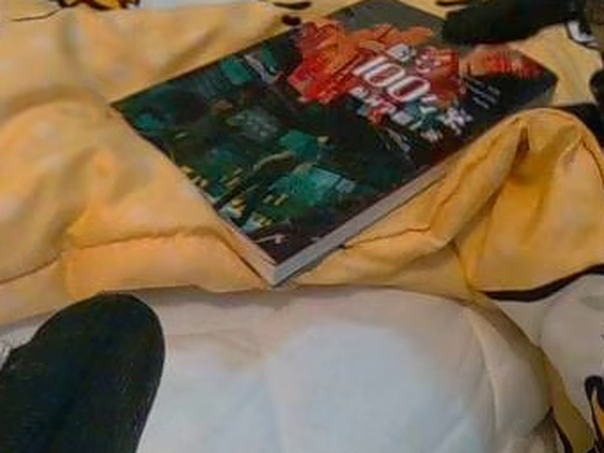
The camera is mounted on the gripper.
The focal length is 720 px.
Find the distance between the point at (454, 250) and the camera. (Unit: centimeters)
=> It's about 35.2 centimeters away.
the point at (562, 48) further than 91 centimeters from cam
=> no
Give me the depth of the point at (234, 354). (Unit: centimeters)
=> The point at (234, 354) sits about 31.5 centimeters away.
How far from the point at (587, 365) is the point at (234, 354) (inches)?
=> Roughly 6.2 inches.
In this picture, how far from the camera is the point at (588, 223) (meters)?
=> Estimated at 0.303 meters.
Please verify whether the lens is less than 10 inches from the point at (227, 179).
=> no
